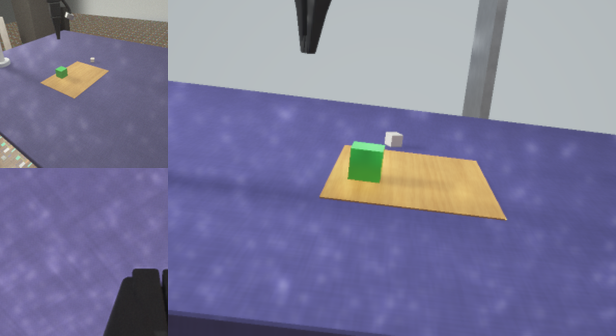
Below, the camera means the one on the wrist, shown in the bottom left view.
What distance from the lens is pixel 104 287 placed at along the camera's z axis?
0.884 ft

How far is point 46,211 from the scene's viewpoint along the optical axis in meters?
0.249

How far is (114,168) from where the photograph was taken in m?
0.233

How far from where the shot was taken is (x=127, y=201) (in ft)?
0.792
